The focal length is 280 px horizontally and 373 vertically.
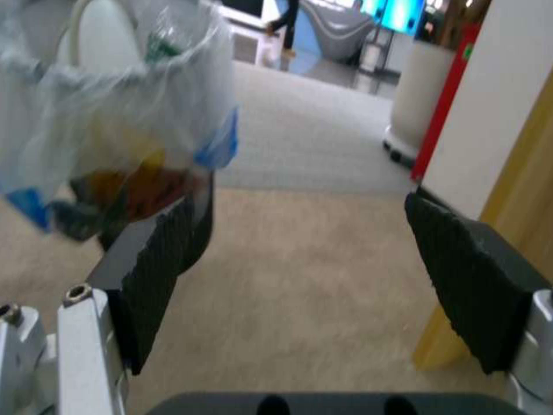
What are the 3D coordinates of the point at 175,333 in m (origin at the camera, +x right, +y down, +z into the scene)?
(-0.179, 0.168, 0.499)

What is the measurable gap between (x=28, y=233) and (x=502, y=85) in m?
1.425

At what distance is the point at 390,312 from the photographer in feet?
2.251

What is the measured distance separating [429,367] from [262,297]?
0.364 m

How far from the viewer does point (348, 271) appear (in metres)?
0.767

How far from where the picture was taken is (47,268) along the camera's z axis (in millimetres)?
524

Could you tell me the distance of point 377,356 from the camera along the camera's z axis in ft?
1.891

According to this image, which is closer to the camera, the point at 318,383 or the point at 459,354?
the point at 318,383

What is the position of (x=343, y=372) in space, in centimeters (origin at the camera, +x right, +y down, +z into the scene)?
(12.6, 23.2, 52.8)

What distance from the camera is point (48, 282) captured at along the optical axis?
1.659ft

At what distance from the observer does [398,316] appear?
2.245 feet

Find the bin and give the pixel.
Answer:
(114, 103)

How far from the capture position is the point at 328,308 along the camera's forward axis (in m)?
0.644

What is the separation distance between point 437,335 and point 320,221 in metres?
0.430

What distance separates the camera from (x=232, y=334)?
52.6 cm

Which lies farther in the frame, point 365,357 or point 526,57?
point 526,57

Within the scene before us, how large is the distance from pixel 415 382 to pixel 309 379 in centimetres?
22.2

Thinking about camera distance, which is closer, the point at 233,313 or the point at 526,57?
the point at 233,313
